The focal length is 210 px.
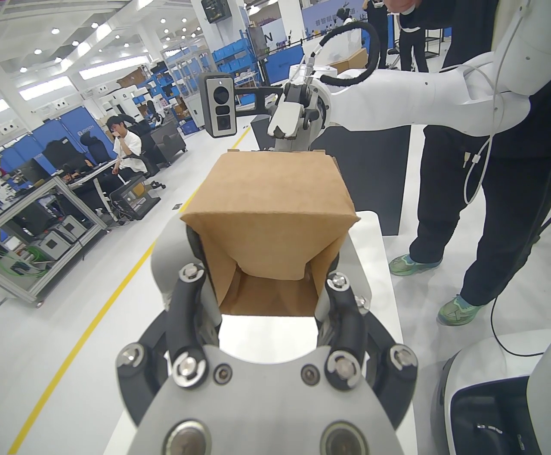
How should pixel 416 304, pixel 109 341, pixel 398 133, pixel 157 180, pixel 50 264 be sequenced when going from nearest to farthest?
pixel 398 133, pixel 416 304, pixel 109 341, pixel 50 264, pixel 157 180

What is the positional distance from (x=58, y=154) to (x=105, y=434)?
9.062 ft

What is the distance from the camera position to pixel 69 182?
94.02 inches

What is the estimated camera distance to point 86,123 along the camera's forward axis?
407.2 centimetres

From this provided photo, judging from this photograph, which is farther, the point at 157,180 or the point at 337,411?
the point at 157,180

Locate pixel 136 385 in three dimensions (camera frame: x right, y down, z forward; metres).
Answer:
(-0.042, 0.049, 0.061)

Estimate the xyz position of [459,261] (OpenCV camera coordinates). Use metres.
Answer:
(1.077, 0.177, 1.105)

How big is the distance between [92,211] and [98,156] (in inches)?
29.77

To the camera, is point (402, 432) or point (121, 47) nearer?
point (402, 432)

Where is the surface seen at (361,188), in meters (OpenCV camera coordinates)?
(0.531, -0.237, 1.170)

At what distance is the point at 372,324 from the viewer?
83 mm

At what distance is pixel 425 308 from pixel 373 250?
78.0 cm

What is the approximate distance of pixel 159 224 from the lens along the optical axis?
2.401 meters

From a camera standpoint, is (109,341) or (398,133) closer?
(398,133)

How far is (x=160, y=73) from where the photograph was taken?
509.5cm

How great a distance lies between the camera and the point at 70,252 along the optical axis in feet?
7.577

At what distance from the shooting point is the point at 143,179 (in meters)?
2.840

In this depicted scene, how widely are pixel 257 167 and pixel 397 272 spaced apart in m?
1.328

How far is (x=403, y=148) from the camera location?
94.0 cm

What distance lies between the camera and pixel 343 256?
0.330 ft

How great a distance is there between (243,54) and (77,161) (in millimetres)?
4609

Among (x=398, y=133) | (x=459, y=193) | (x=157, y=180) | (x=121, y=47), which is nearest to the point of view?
(x=459, y=193)

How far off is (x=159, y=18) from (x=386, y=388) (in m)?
8.396
